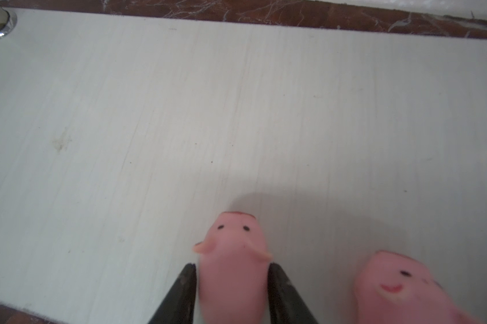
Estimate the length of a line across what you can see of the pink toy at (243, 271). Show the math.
True size ≈ 2.9 cm
Edge pixels: (199, 277), (268, 268)
Apparent size = √((268 - 199)² + (277 - 268)²) = 70 px
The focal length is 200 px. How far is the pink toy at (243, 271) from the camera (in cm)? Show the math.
Distance from the camera = focal length × true size / apparent size = 200 × 2.9 / 70 = 8.3 cm
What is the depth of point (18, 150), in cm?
13.4
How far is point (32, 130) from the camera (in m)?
0.14
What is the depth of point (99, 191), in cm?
12.0
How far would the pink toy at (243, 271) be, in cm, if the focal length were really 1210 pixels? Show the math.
Distance from the camera = focal length × true size / apparent size = 1210 × 2.9 / 70 = 50.1 cm
